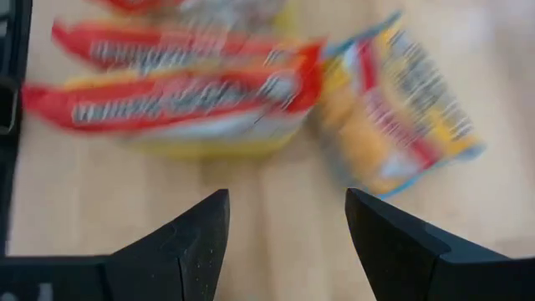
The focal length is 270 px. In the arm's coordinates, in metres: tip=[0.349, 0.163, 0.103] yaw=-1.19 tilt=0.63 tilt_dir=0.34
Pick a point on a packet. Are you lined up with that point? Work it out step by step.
Packet: at (383, 129)
Spot straight below the gripper: (275, 213)
Offset right in the image ≈ 0.082 m
Offset up in the image ≈ 0.062 m
Image right, in the arm's axes = (cos(yaw), sin(yaw)) = (cos(-1.19), sin(-1.19)) = (0.372, -0.928)
Image up, in the arm's axes = (-sin(yaw), cos(yaw)) = (0.928, 0.372)
Move = offset right × image right + offset up × image up = 0.082 × (0.372, -0.928) + 0.062 × (0.928, 0.372) = (0.088, -0.053) m
Goal = tip + move = (0.349, 0.163) + (0.088, -0.053) = (0.437, 0.110) m
Distance to move = √(0.088² + (-0.053)²) = 0.103 m
Lined up (within 0.02 m)? 0.103 ≥ 0.02, so no
